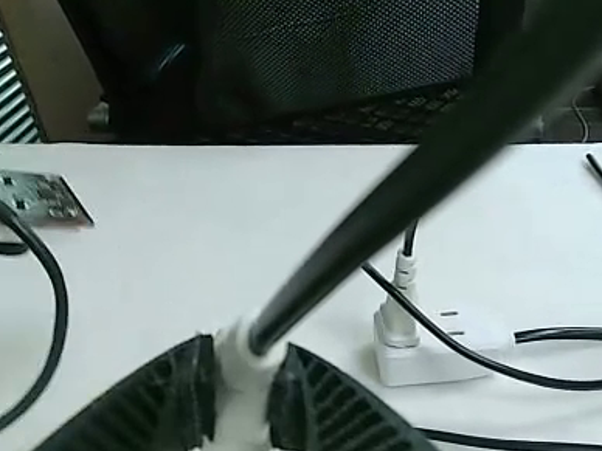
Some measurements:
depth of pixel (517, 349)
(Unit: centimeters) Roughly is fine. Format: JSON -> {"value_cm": 31}
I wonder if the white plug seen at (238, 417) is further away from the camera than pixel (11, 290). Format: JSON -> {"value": false}
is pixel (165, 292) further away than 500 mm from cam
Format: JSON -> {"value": false}
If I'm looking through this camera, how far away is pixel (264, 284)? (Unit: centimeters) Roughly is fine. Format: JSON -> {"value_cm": 36}
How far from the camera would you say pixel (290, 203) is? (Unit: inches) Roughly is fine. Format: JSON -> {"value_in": 16}
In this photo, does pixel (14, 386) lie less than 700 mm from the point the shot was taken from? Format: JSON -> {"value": true}
